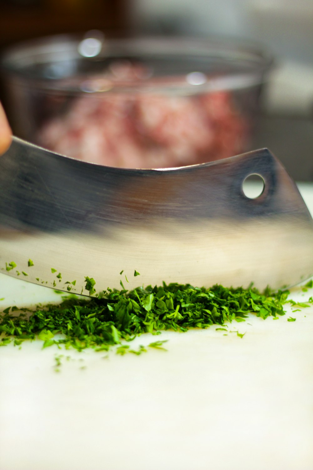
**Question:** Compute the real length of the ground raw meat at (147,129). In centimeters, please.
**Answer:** About 16.5 cm.

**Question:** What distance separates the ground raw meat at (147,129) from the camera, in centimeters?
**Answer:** About 58.8 cm.

